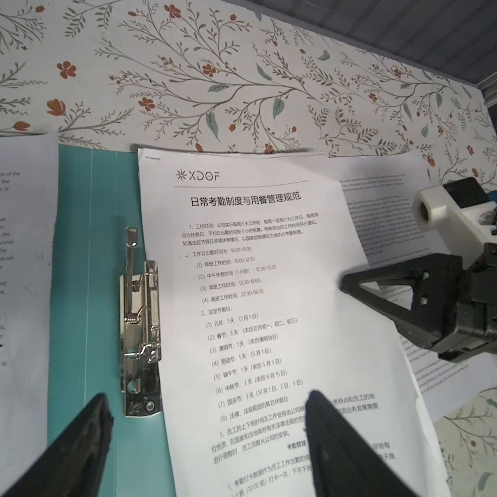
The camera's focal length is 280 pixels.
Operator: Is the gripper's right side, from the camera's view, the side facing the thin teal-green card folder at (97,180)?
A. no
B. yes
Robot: A
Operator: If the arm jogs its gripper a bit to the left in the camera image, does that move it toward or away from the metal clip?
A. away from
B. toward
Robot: B
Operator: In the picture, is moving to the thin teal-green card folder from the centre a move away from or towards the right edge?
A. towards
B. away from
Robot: B
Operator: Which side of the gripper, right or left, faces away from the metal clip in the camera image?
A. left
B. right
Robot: B
